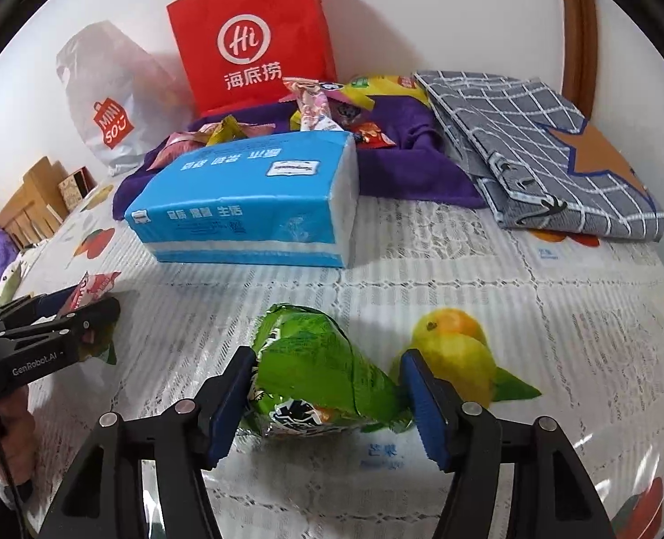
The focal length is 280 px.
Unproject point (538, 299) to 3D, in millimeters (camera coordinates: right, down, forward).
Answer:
(124, 16, 133)

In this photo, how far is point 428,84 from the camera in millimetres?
271

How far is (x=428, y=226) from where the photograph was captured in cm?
18.5

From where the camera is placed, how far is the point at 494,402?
0.10m

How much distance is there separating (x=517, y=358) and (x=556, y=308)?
0.05 m

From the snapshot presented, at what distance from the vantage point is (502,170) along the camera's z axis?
160 millimetres

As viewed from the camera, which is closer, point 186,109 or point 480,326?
point 480,326

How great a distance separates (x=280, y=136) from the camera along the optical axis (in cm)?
17.4

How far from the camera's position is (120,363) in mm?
135

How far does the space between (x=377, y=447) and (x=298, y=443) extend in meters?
0.03

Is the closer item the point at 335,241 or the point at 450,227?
the point at 335,241

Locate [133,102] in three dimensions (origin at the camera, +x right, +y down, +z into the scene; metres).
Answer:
(-0.324, -0.281, 0.306)

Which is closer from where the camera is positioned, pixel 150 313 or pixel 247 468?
pixel 247 468

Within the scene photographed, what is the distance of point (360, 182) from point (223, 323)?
0.470 feet

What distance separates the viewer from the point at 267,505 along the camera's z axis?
8.1 cm

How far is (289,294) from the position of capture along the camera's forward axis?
159mm

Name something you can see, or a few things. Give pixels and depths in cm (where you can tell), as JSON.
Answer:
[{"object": "pink packet", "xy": [95, 286]}, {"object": "grey checked cloth", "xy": [540, 155], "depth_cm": 20.6}, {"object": "green snack packet", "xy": [319, 381], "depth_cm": 8.6}]

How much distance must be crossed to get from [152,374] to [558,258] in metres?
0.28
